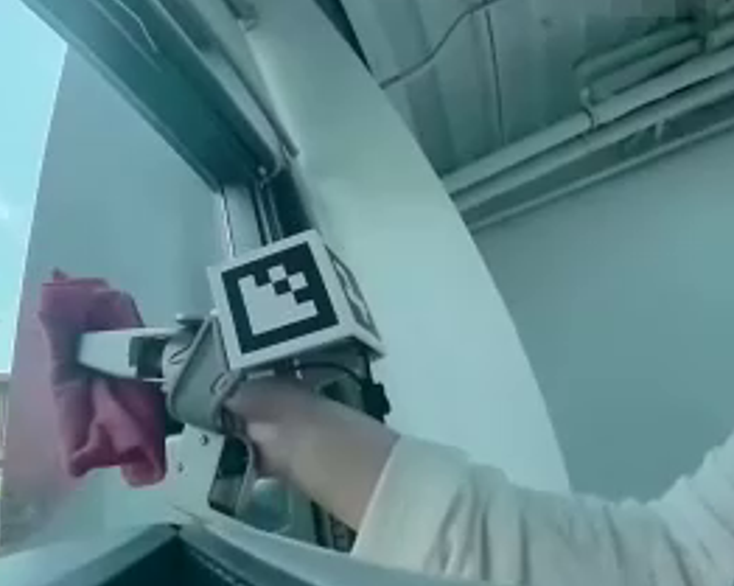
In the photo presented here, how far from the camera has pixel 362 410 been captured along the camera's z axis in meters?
0.26

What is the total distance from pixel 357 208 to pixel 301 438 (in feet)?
1.87

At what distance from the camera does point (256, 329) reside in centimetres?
21.1

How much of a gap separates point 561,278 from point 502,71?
1.01 meters

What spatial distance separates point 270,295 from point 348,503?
4.75 inches

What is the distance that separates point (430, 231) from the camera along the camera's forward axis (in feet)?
2.28

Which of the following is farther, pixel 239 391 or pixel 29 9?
pixel 29 9

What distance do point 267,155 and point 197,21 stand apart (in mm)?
267

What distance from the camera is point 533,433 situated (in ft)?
1.80

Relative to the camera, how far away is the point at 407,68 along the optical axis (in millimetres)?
1754

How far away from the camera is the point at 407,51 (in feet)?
5.91

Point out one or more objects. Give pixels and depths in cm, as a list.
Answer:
- cloth [96, 388]: 23.7 cm

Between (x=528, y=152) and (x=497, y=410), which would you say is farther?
(x=528, y=152)

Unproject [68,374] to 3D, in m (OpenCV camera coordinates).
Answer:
(-0.199, 0.058, 0.236)

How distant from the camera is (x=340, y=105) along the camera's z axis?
0.86 m

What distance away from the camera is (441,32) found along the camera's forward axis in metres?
1.78

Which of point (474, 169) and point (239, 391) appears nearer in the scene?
point (239, 391)

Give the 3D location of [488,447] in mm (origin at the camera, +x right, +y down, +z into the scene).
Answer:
(160, 188, 553)
